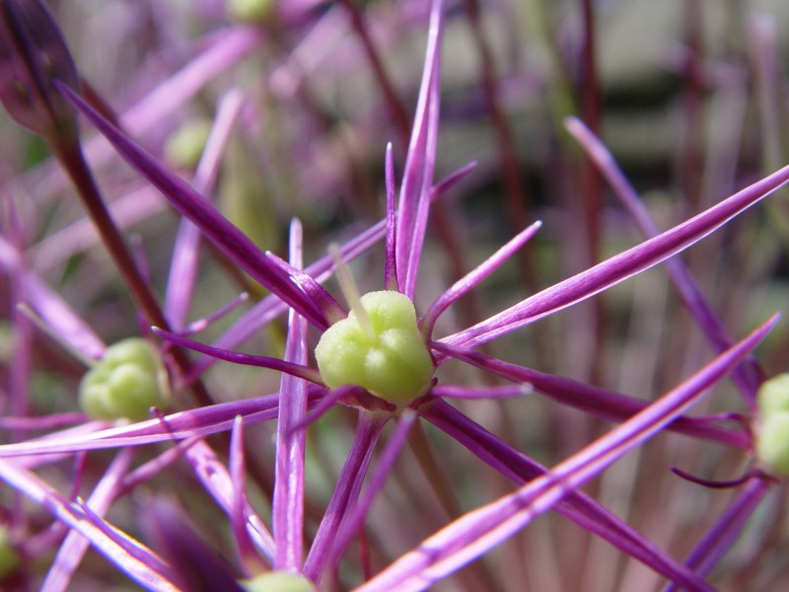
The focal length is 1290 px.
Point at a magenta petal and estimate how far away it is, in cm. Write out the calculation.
Position in the image: (202, 215)
Endpoints: (58, 85), (326, 326)
Size in the image = sqrt((326 - 58)**2 + (326 - 85)**2) = 360 px
Actual size ~ 1.5 cm
Depth = focal length * actual size / size in the image = 1290 * 1.5 / 360 = 5.4 cm
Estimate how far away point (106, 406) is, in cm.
6.4
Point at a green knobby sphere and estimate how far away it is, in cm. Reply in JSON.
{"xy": [378, 350], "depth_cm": 5.2}
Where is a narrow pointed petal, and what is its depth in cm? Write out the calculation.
Position in the image: (289, 439)
Endpoints: (286, 569), (295, 220)
Size in the image = sqrt((295 - 286)**2 + (569 - 220)**2) = 349 px
Actual size ~ 1.4 cm
Depth = focal length * actual size / size in the image = 1290 * 1.4 / 349 = 5.2 cm
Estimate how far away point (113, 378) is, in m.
0.06
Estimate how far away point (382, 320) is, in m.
0.05
